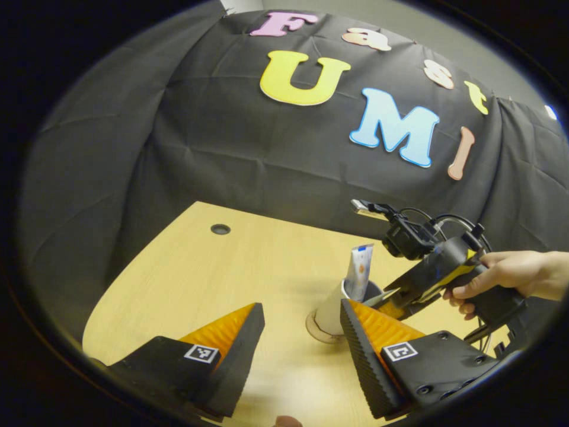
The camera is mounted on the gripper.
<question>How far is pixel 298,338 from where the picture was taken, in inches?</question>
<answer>Maybe 11.6 in.</answer>
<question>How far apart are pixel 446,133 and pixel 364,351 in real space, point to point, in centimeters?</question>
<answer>About 117.3 cm, straight-line.</answer>
